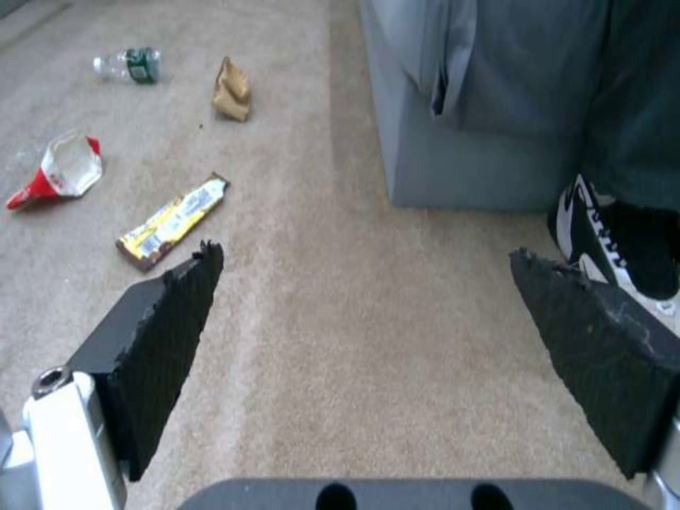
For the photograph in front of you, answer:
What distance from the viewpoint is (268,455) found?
37.9cm

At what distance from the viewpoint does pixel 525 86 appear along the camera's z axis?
1.503 feet

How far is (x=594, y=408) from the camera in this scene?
0.296 feet

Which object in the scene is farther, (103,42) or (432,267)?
(103,42)

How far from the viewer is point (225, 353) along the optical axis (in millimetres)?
452

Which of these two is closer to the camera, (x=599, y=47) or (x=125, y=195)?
(x=599, y=47)

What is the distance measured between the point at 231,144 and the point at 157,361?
72.9 cm

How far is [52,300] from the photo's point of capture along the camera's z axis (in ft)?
1.61

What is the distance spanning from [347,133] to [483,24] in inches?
15.96

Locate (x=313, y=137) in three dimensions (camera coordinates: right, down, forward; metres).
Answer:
(-0.063, -0.202, 0.776)

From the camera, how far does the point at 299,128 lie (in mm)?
800

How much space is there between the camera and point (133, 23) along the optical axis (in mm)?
1193

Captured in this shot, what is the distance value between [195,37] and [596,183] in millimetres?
1146

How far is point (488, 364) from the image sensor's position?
1.488 feet

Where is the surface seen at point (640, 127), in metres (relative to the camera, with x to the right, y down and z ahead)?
(0.364, -0.118, 0.418)

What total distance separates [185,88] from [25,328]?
1.969ft

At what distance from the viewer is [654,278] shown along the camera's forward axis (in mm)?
442

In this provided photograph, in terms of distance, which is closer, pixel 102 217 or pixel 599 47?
pixel 599 47

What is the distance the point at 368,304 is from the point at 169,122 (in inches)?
23.71

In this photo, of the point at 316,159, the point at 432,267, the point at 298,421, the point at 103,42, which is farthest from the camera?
the point at 103,42

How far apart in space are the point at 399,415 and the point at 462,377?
0.10 metres

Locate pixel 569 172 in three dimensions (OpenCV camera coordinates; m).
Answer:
(0.385, -0.107, 0.578)

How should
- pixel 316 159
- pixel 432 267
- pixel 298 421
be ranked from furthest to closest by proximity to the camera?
pixel 316 159 > pixel 432 267 > pixel 298 421
